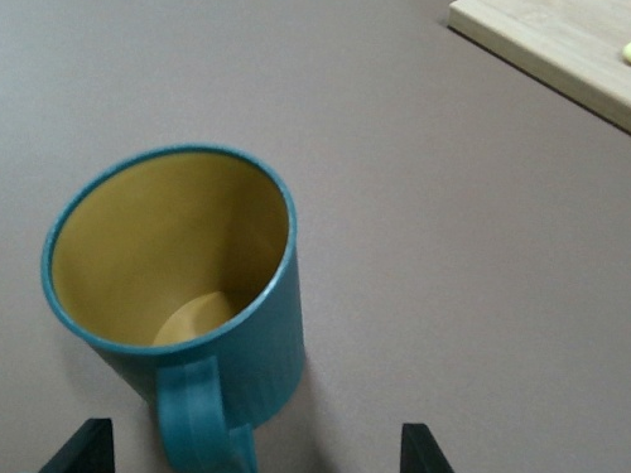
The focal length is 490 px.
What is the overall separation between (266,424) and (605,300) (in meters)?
0.172

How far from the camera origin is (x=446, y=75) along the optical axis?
35.8 centimetres

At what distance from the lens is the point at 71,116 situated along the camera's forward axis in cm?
35.0

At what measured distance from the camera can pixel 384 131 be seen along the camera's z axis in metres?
0.324

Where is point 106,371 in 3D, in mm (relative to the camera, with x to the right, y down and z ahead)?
(-101, 65, 226)

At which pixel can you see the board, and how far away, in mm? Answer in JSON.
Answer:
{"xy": [589, 38], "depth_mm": 349}

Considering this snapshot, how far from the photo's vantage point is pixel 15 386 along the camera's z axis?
0.729ft

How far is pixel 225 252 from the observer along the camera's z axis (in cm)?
22.4

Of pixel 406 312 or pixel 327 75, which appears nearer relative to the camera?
pixel 406 312

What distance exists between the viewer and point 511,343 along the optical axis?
0.229m

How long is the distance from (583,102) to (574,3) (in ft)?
0.326

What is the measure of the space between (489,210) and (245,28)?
0.847ft

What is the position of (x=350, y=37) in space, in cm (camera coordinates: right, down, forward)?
(2.7, -15.7, 39.5)

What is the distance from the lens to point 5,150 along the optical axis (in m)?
0.329

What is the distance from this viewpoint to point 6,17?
449mm

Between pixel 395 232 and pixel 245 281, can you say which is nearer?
pixel 245 281

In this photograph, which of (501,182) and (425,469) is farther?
(501,182)

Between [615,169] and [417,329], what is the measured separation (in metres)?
0.162
